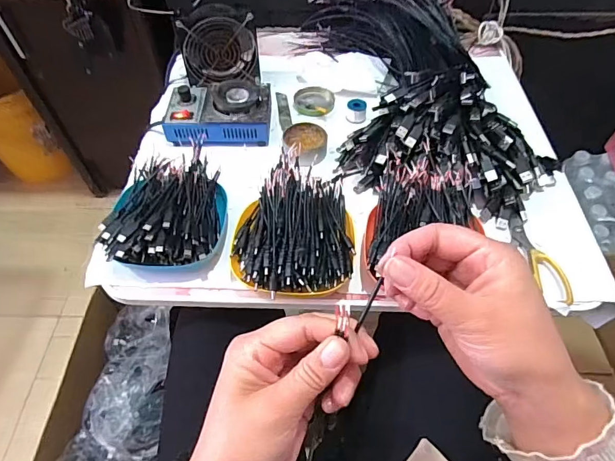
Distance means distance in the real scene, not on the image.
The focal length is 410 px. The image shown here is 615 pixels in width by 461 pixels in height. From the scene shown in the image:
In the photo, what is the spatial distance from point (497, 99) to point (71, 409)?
0.90 metres

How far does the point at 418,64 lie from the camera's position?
0.65 meters

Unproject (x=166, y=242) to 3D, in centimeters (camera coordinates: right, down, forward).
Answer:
(-15.3, 1.4, 44.9)

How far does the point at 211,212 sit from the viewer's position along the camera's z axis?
50.7 cm

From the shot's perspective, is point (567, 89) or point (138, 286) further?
point (567, 89)

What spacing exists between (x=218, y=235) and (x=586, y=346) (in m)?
0.75

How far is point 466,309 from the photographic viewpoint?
0.766 feet

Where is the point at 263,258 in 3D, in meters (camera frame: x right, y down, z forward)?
(-0.047, 0.030, 0.432)

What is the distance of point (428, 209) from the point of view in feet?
1.53

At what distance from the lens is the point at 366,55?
72.0cm

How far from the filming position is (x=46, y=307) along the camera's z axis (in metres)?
1.04

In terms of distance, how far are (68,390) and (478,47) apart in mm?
944

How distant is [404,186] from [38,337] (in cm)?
95.2

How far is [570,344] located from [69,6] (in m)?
1.15

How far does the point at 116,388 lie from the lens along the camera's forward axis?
61.8 cm

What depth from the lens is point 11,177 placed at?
1299 mm

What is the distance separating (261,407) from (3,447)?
92.1 centimetres

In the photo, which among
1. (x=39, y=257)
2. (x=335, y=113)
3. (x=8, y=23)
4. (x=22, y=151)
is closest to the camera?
(x=335, y=113)

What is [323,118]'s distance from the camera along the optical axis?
0.66 m

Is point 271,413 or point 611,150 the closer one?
point 271,413

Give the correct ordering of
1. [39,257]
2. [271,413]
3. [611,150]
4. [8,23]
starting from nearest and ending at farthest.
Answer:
1. [271,413]
2. [8,23]
3. [611,150]
4. [39,257]

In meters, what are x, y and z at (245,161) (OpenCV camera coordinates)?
(-0.085, -0.094, 0.573)
